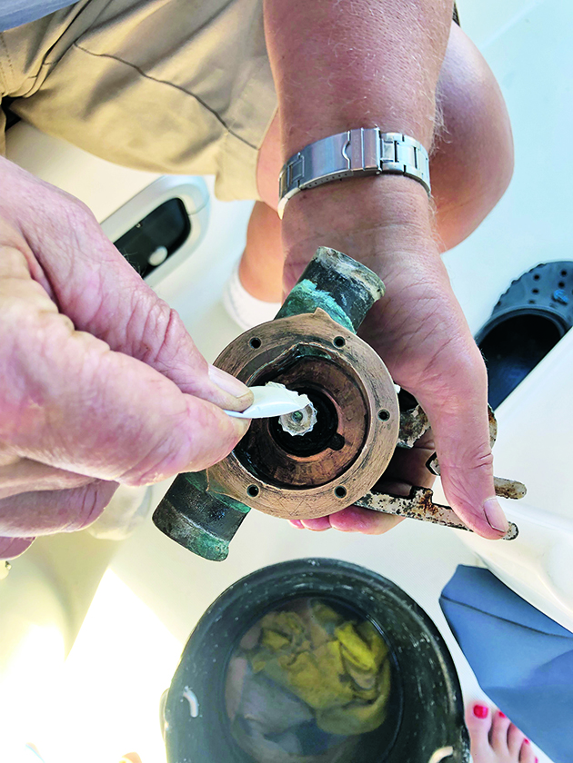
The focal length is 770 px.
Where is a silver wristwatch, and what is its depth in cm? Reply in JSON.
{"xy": [353, 160], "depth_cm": 33.8}
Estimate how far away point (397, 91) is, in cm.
34.4
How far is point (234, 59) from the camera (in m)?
0.395
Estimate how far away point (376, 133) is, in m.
0.339
